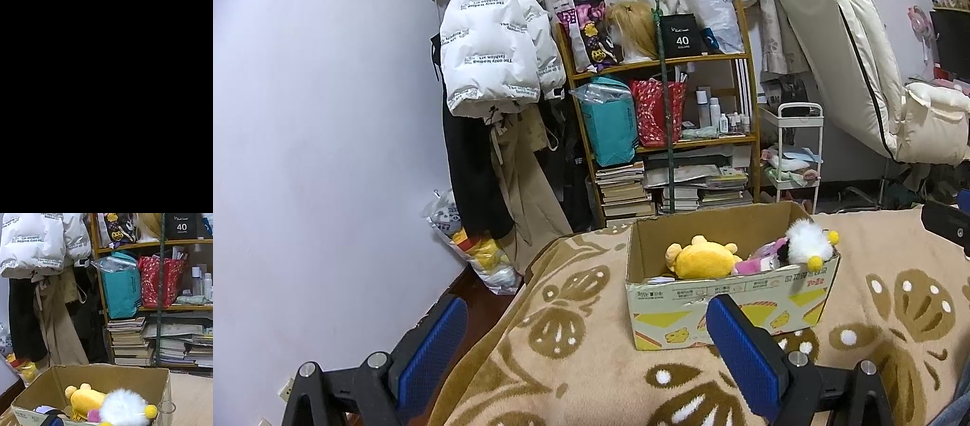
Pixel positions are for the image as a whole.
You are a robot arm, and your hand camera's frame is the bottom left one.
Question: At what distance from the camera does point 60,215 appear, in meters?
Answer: 0.918

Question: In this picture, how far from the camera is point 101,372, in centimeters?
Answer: 40.9

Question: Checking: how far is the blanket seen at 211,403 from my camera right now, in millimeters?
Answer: 397

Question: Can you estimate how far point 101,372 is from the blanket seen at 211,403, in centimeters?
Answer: 23.7

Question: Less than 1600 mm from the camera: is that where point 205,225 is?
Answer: Yes

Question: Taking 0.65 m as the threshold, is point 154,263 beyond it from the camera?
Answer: Yes

